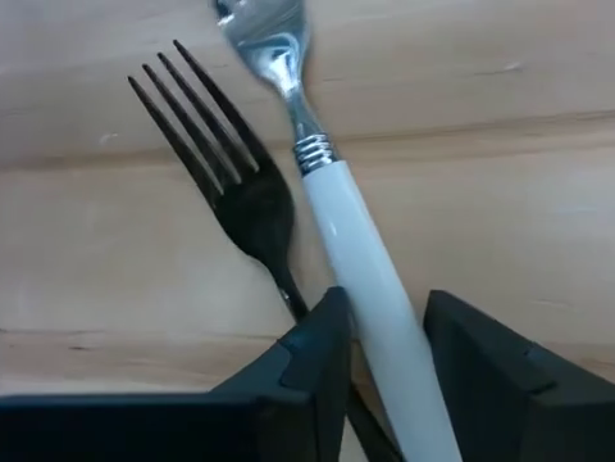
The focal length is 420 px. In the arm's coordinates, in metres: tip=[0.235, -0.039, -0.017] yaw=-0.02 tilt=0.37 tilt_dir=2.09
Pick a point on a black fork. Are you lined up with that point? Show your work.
Black fork: at (236, 173)
Where the gripper would land: (392, 307)
Gap right in the picture ≈ -0.043 m
Gap up in the picture ≈ 0.036 m
Picture right, in the arm's axes = (cos(yaw), sin(yaw)) = (cos(-0.02), sin(-0.02)) = (1.000, -0.020)
Picture up, in the arm's axes = (-sin(yaw), cos(yaw)) = (0.020, 1.000)
Move = gap right · picture right + gap up · picture up = -0.043 · (1.000, -0.020) + 0.036 · (0.020, 1.000) = (-0.042, 0.037) m
Goal = tip + move = (0.235, -0.039) + (-0.042, 0.037) = (0.193, -0.002) m
Length of the move = √((-0.042)² + 0.037²) = 0.056 m
Lined up (within 0.02 m)? 0.056 ≥ 0.02, so no
